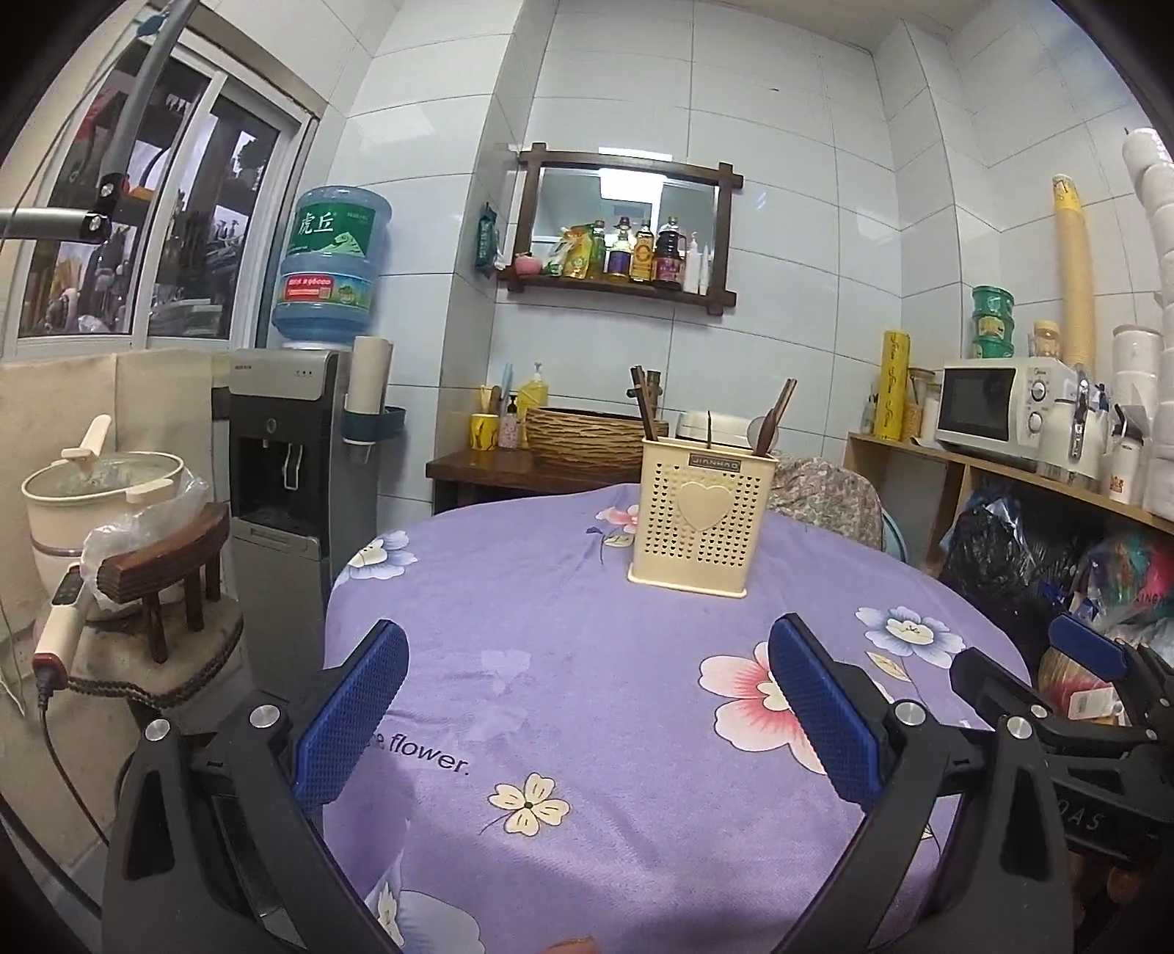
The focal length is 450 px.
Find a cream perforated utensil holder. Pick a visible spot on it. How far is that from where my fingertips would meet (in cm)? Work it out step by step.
Where the fingertips would meet: at (587, 609), depth ≈ 13.1 cm
Cream perforated utensil holder: at (703, 498), depth ≈ 44.4 cm
Ahead = object depth − fingertip depth = 44.4 − 13.1 = 31.3 cm
Right of the fingertips ≈ 11.6 cm
Down from the fingertips ≈ -2.8 cm
Distance = √(ahead² + right² + down²) = √(31.3² + 11.6² + (-2.8)²) = 33.5 cm
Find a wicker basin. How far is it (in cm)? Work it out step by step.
Pixel: (564, 439)
Opposite edges: (580, 470), (586, 410)
Size in pixels = √((586 − 580)² + (470 − 410)²) = 60 px
Real size ≈ 14.1 cm
Distance from the camera = focal length × real size ÷ size in pixels = 450 × 14.1 ÷ 60 = 105.8 cm
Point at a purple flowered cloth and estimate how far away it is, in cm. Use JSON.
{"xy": [588, 753], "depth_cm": 22.6}
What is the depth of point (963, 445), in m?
0.892
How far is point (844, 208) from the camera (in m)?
1.227
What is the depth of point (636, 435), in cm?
105.5
